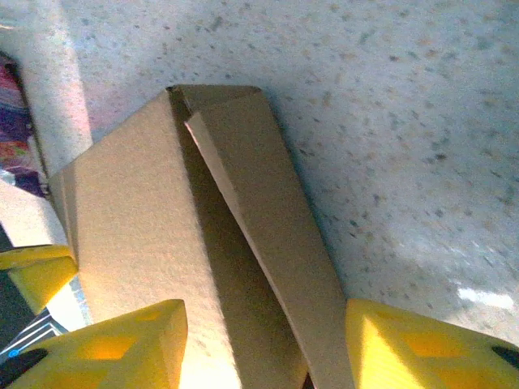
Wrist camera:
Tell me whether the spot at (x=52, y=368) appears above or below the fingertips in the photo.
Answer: Below
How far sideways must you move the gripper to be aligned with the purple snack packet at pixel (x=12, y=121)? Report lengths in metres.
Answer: Left: 0.234 metres
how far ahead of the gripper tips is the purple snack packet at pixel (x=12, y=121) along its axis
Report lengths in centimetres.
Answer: About 22.5 centimetres
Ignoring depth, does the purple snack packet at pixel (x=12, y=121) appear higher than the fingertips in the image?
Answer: Yes
